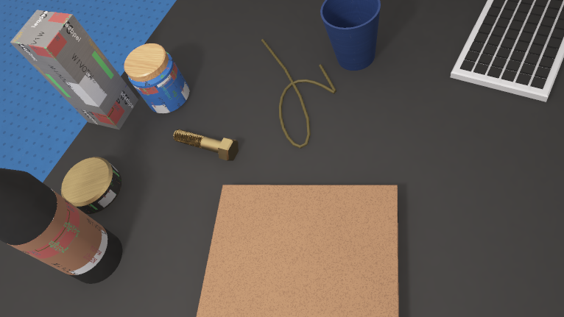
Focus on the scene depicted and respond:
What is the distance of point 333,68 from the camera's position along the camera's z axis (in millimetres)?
748

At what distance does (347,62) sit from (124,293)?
466mm

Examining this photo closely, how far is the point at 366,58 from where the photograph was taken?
71.3 centimetres

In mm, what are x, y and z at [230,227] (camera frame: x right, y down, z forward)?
(-68, 91, 612)

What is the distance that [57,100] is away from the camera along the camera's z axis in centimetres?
195.0

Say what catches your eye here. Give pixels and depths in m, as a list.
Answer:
- bolt (208, 143): 0.693 m
- box (305, 262): 0.565 m
- keyboard (523, 33): 0.680 m

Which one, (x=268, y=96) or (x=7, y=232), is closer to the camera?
(x=7, y=232)

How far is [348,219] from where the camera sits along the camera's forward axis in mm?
581

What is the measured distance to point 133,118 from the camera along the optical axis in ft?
2.59

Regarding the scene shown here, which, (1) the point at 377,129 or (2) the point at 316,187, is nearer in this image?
(2) the point at 316,187

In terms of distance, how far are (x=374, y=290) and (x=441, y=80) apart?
0.34 metres

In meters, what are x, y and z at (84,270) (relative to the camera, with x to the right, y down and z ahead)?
(-0.258, 0.146, 0.602)

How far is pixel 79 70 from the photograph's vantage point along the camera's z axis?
26.69 inches

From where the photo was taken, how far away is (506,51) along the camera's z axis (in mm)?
670

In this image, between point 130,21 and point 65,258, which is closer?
point 65,258

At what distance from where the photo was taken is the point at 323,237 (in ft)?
1.89

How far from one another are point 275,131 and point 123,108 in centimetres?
27.0

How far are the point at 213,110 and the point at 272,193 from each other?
0.21 meters
